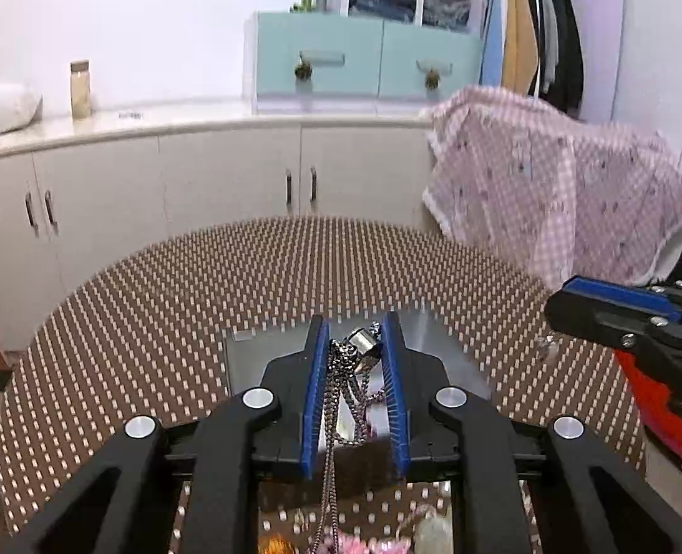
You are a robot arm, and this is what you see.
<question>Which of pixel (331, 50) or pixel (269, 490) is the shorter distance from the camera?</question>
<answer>Comparing pixel (331, 50) and pixel (269, 490), the smaller distance from the camera belongs to pixel (269, 490).</answer>
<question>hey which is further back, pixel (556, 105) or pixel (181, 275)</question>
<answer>In this photo, of pixel (556, 105) and pixel (181, 275), the more distant one is pixel (556, 105).</answer>
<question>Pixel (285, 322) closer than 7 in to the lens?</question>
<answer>no</answer>
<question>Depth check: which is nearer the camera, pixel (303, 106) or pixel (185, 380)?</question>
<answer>Between pixel (303, 106) and pixel (185, 380), the one closer to the camera is pixel (185, 380).</answer>
